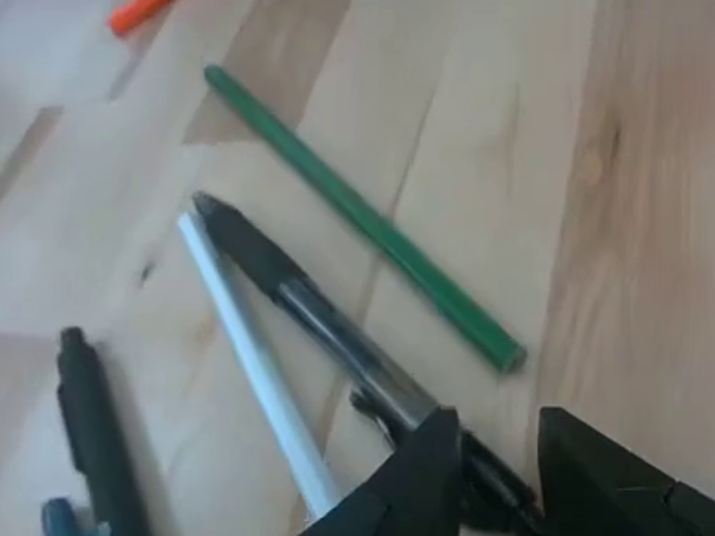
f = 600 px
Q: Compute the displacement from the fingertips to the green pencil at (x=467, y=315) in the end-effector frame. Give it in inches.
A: 0 inches to the left, 0 inches up, 1 inch forward
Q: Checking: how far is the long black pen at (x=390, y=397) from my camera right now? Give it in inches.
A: 5 inches
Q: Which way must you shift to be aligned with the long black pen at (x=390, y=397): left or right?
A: Left
